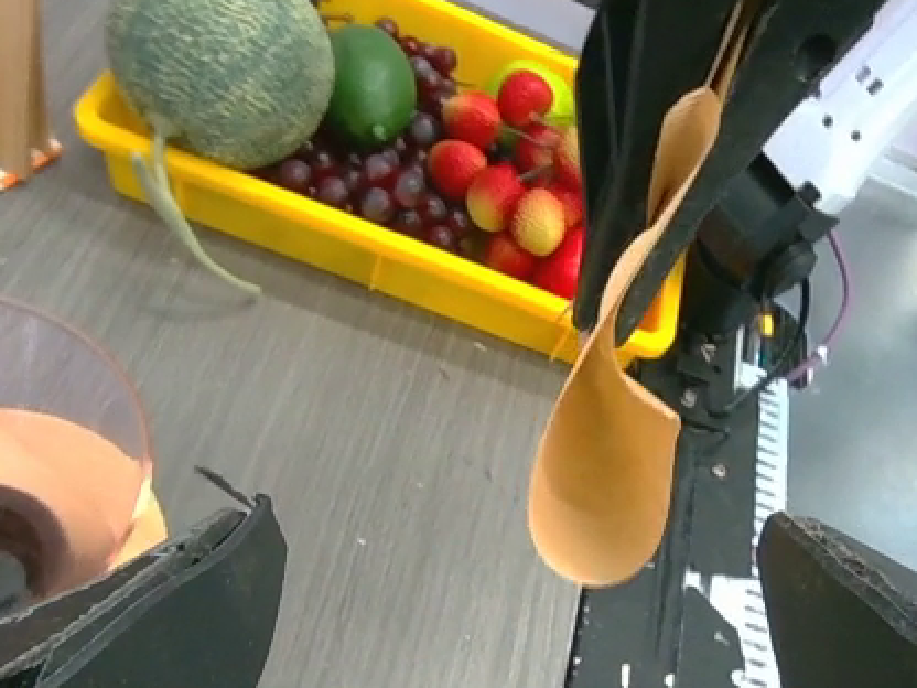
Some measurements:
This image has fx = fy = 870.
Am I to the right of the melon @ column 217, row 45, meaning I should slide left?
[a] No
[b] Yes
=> b
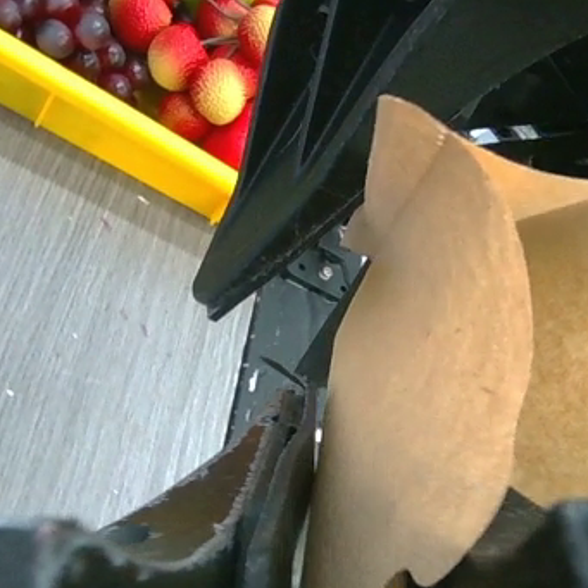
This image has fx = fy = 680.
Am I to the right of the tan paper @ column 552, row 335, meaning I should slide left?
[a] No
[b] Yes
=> a
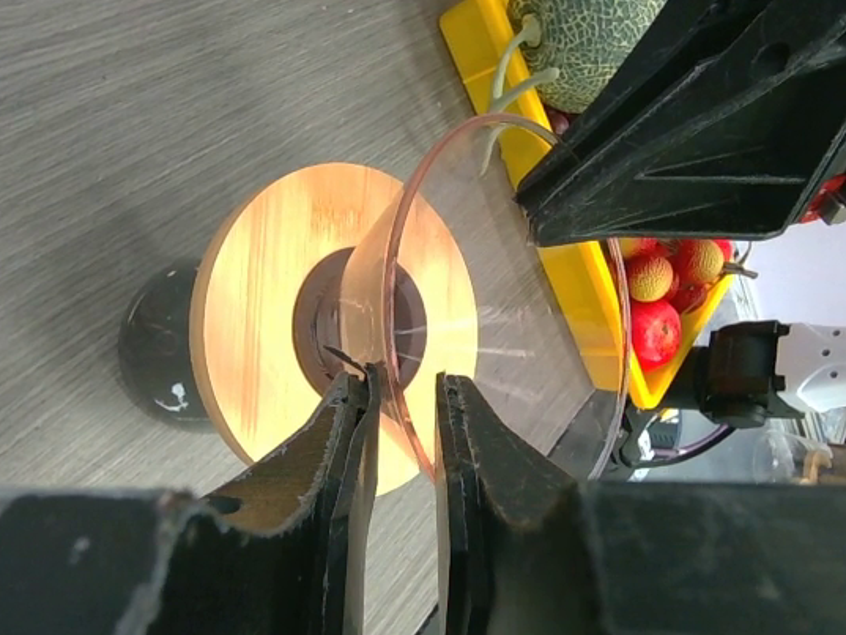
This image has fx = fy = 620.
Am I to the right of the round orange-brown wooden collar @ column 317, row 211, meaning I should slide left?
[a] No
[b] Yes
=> b
